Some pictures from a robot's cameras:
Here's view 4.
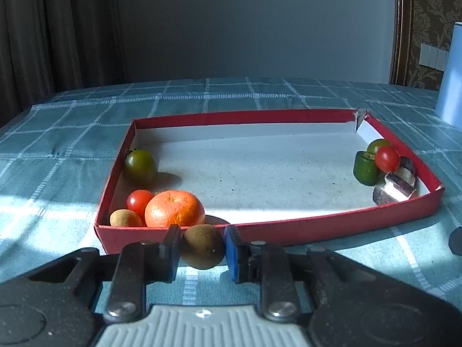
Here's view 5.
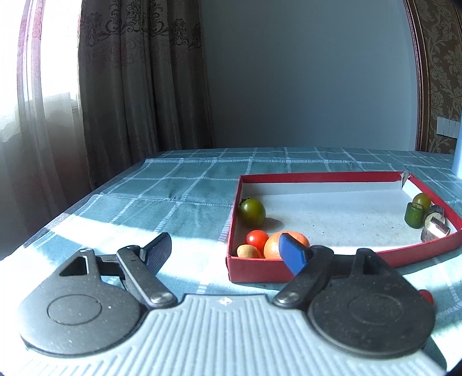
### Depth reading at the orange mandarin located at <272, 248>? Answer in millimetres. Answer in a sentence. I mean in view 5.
The distance from the camera to the orange mandarin located at <272, 248> is 183 mm.

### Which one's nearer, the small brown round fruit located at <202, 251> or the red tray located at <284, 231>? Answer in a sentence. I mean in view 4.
When the small brown round fruit located at <202, 251> and the red tray located at <284, 231> are compared by distance to the camera, the closer is the small brown round fruit.

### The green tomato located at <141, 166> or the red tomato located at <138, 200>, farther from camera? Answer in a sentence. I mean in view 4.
Of the two, the green tomato located at <141, 166> and the red tomato located at <138, 200>, the farther is the green tomato.

